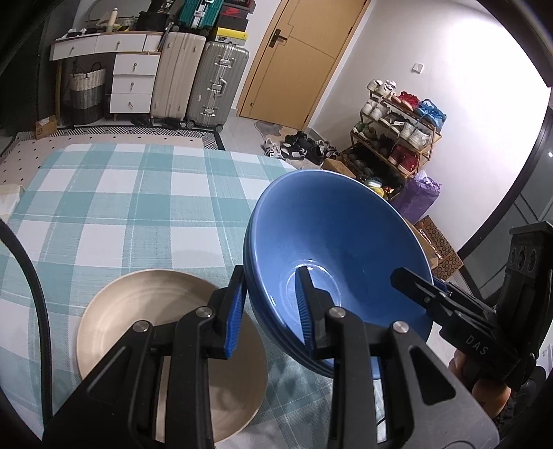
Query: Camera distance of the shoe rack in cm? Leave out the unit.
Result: 154.7
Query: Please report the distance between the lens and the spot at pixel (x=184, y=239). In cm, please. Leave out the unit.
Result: 37.0
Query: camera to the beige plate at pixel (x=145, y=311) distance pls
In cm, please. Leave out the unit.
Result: 23.6
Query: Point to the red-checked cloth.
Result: no red-checked cloth in view
